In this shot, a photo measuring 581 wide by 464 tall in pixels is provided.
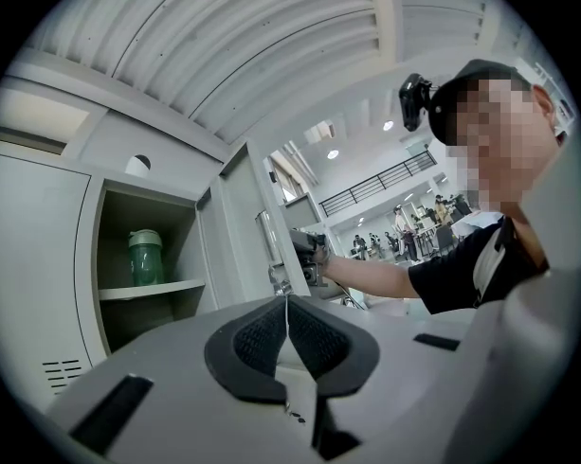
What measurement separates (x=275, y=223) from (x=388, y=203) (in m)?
6.932

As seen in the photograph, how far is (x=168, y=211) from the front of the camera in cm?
34.0

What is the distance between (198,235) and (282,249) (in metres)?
0.321

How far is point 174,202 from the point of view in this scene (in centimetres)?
31.8

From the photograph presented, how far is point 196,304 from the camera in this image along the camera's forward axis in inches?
14.38

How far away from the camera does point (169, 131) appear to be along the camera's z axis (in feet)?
2.366

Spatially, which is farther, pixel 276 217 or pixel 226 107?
pixel 226 107

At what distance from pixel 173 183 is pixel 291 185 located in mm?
4466

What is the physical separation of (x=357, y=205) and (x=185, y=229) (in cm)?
641.8

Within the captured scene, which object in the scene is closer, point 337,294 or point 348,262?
point 348,262

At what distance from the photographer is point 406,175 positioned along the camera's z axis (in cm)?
494.6

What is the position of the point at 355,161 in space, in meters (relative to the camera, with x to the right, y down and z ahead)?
(2.768, -2.975, 5.375)

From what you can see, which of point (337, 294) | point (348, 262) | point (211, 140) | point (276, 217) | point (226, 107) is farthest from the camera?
point (211, 140)

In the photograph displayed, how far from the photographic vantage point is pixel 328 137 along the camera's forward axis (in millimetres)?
4407

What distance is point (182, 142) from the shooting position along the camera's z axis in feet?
2.866

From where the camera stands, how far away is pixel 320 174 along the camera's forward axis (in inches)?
232.29

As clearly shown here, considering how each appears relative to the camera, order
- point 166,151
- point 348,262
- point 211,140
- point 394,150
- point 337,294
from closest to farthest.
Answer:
point 348,262 → point 337,294 → point 166,151 → point 211,140 → point 394,150

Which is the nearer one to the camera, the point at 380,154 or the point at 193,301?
the point at 193,301

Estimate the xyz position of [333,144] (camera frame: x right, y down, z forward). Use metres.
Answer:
(1.610, -3.287, 4.752)

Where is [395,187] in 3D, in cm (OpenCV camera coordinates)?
(450.6, -187.3, 519.4)

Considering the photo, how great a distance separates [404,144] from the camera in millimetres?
4638

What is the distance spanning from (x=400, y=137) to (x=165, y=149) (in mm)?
7623

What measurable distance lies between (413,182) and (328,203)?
12.858 ft
